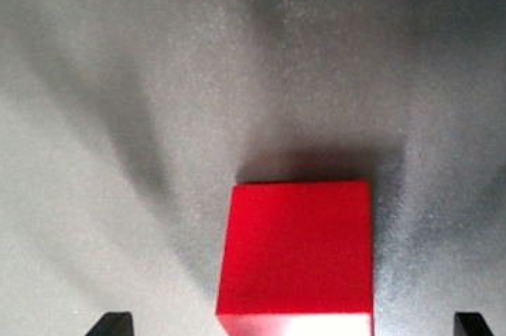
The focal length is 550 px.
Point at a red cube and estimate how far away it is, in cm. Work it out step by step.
Location: (294, 311)
Endpoints: (221, 283), (372, 283)
Span in the image = 372 − 221 = 151 px
Physical span ≈ 3.4 cm
Distance from the camera = focal length × physical span ÷ span in the image = 550 × 3.4 ÷ 151 = 12.4 cm
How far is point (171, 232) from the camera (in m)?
0.16
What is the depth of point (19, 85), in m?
0.12
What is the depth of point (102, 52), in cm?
10.8
